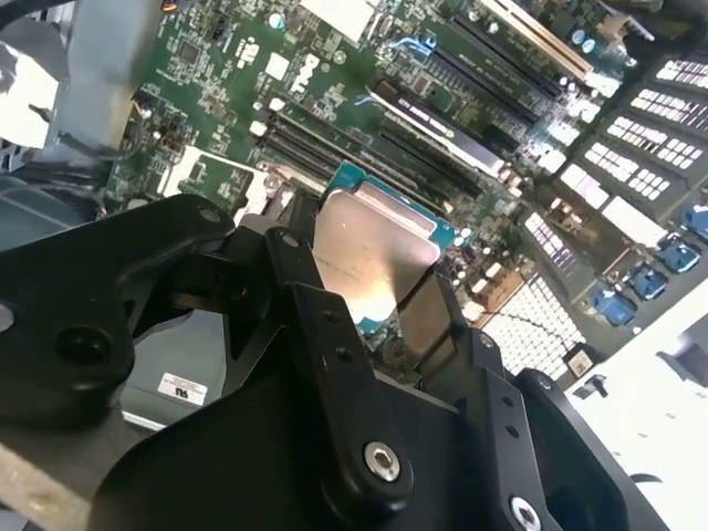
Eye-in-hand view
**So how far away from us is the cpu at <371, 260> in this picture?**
14.4 centimeters

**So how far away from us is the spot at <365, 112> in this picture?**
30.2 centimeters

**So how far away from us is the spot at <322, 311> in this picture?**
8.6 centimeters

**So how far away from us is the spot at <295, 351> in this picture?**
8.0 centimeters

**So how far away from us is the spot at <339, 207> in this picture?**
13.4 centimeters

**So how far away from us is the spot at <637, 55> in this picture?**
23.8 centimeters

